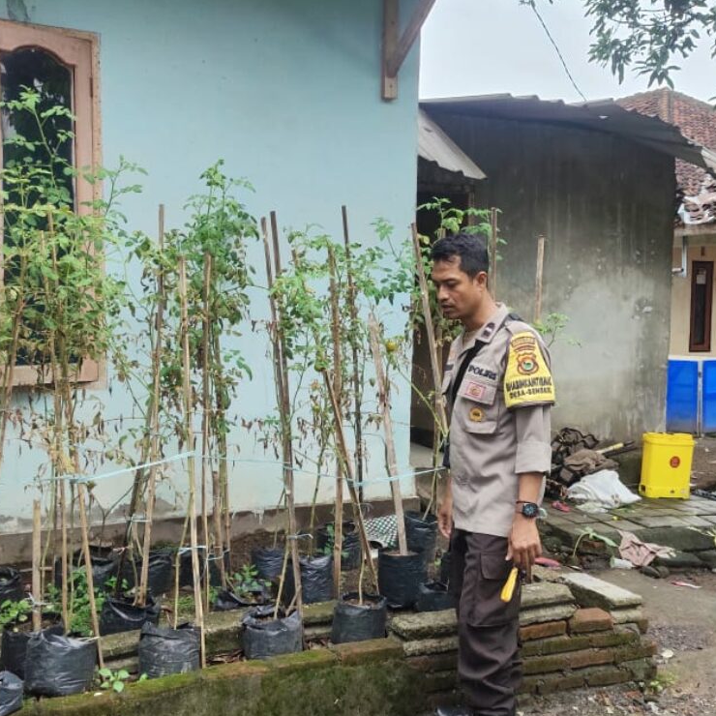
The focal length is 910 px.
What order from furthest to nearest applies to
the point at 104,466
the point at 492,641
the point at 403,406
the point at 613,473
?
the point at 613,473 > the point at 403,406 > the point at 104,466 > the point at 492,641

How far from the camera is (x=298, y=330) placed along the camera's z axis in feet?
12.9

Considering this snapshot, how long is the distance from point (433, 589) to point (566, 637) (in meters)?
0.61

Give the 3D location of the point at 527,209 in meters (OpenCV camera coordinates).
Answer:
(1.55, -1.35, 8.26)

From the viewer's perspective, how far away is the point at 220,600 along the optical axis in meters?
4.05

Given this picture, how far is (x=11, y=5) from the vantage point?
4.99 m

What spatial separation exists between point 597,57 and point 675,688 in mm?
6722

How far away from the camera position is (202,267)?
382 centimetres

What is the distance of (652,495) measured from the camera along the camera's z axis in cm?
734

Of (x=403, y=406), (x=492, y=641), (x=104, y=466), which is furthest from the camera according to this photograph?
(x=403, y=406)

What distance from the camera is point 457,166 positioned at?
645cm

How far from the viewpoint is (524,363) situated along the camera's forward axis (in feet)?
10.2

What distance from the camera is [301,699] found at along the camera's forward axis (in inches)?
135

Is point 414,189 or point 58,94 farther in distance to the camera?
point 414,189

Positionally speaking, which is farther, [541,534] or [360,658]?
[541,534]

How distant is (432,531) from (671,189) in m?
5.59

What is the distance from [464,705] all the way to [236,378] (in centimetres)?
261

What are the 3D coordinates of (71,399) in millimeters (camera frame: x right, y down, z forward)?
(-1135, 163, 3603)

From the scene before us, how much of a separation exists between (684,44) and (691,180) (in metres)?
6.61

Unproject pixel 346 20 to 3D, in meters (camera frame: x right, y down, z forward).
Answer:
(-0.07, -2.21, 5.98)

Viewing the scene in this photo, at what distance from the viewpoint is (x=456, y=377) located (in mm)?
3410

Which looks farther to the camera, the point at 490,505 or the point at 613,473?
the point at 613,473

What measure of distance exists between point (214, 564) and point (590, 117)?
16.6ft
